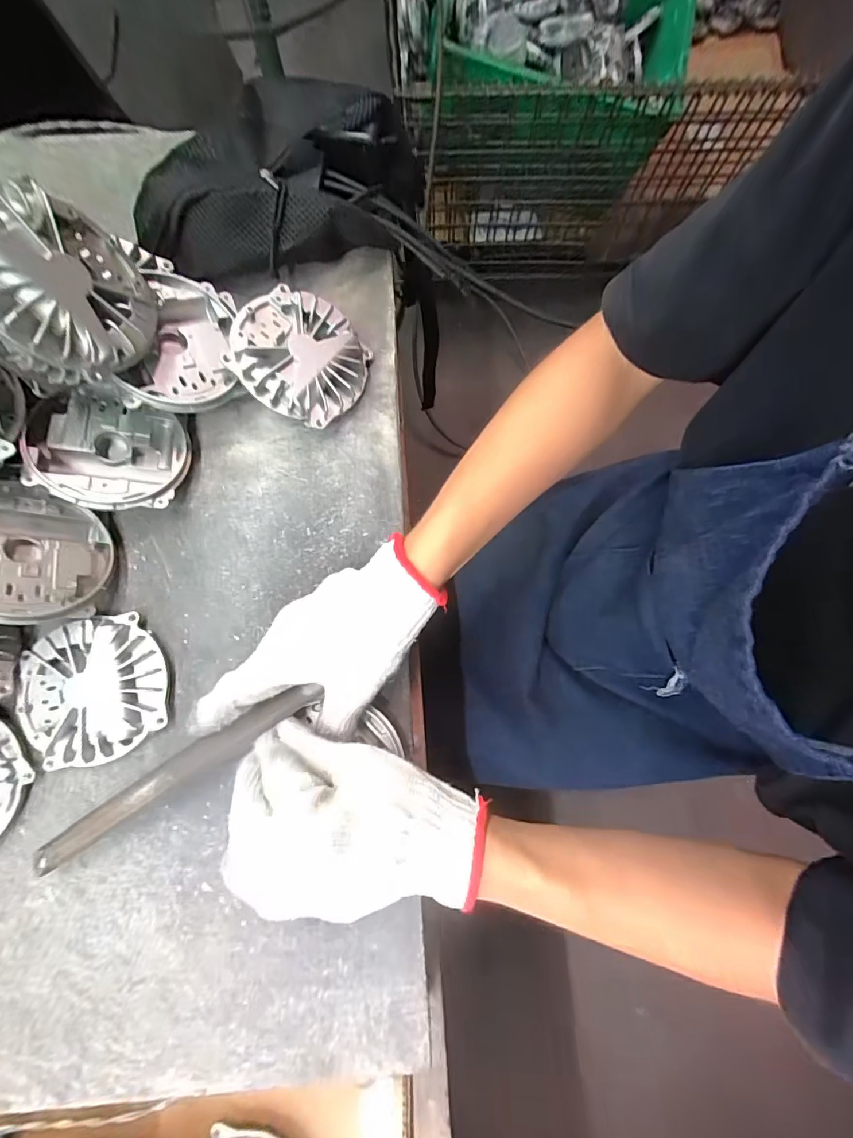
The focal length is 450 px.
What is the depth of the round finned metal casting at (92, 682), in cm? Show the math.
Edges: (94, 616), (94, 767)
Physical size: about 11.5 cm
Size in pixels = 767 - 616 = 151 px
Depth = focal length * physical size / size in pixels = 450 * 11.5 / 151 = 34.3 cm
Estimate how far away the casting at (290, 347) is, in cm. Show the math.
Edges: (246, 304), (351, 409)
Physical size: about 12.6 cm
Size in pixels = sqrt((351 - 246)^2 + (409 - 304)^2) = 148 px
Depth = focal length * physical size / size in pixels = 450 * 12.6 / 148 = 38.3 cm
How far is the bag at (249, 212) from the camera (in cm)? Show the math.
Edges: (134, 218), (418, 163)
Physical size: about 25.5 cm
Size in pixels = sqrt((418 - 134)^2 + (218 - 163)^2) = 289 px
Depth = focal length * physical size / size in pixels = 450 * 25.5 / 289 = 39.7 cm
